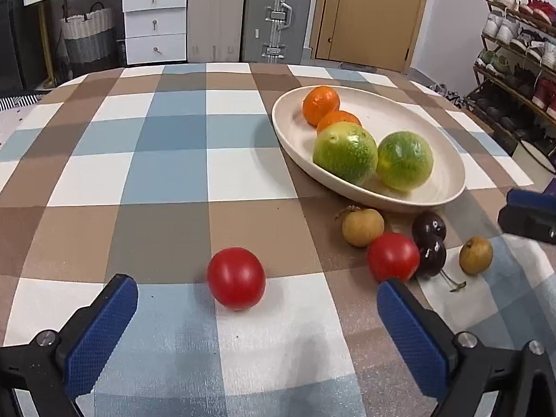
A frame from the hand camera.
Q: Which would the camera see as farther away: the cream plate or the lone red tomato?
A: cream plate
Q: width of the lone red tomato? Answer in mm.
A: 29
